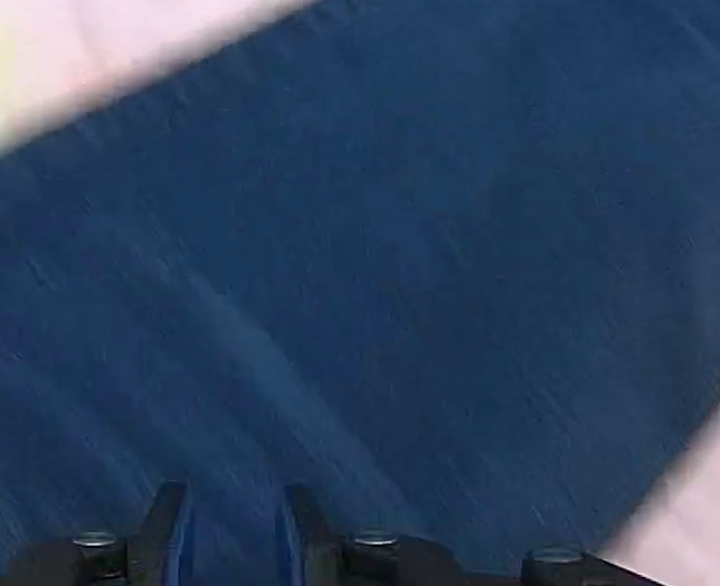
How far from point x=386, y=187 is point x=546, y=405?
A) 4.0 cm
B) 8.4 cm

B) 8.4 cm

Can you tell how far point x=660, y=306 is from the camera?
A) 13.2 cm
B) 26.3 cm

B) 26.3 cm

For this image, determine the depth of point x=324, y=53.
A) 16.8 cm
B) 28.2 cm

B) 28.2 cm

